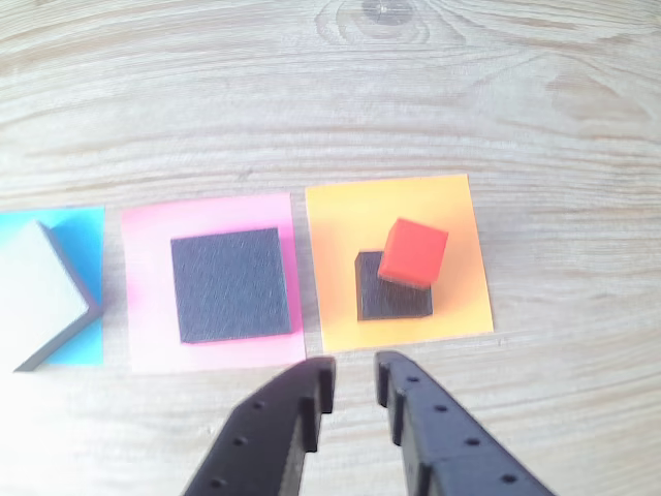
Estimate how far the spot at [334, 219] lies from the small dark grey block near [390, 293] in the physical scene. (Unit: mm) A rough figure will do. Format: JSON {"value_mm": 71}
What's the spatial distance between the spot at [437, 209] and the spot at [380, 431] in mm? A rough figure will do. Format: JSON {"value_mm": 162}
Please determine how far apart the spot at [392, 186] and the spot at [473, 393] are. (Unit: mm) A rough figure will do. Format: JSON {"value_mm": 158}
